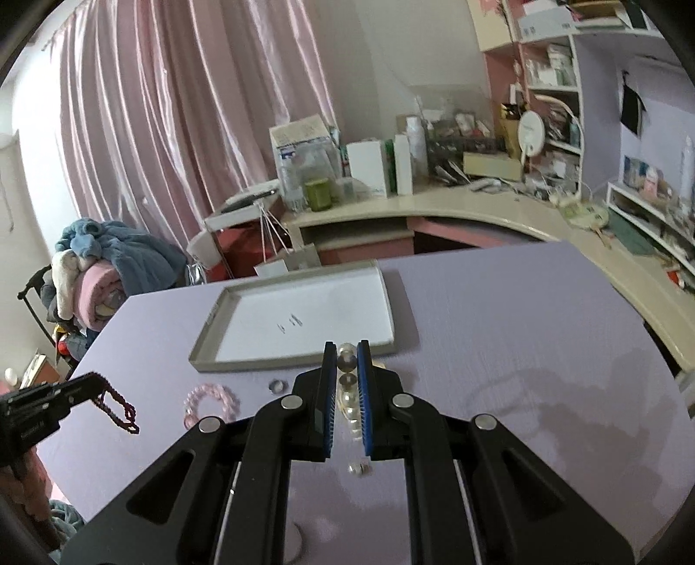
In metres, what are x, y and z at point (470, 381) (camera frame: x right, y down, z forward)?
(0.140, 0.112, 0.268)

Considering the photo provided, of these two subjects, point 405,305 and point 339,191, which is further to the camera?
point 339,191

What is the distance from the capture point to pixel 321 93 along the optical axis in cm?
85.8

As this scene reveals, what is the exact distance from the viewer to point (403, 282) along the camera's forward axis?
44.1 cm

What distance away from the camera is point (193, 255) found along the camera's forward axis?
74.3cm

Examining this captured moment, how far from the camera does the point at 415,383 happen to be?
284 mm

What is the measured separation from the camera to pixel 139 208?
3.525ft

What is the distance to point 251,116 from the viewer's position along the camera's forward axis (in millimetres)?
914

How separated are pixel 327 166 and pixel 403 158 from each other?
0.244m

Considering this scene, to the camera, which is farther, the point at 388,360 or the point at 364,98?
the point at 364,98

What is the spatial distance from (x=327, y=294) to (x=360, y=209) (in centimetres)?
41.8

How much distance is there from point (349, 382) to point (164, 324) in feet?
1.744

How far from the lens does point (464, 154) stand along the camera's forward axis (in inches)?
32.46

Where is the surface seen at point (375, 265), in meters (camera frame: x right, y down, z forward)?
(0.049, -0.030, 0.461)

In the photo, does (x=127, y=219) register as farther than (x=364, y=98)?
Yes

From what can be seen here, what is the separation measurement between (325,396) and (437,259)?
0.442 meters

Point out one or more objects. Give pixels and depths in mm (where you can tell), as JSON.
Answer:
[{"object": "lavender table", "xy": [500, 348], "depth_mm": 293}, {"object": "small ring", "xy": [277, 385]}, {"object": "pink bead bracelet", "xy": [212, 402]}, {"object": "grey tray", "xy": [204, 343], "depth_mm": 382}, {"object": "pearl bracelet", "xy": [348, 391]}]

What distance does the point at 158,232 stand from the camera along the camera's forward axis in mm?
1158
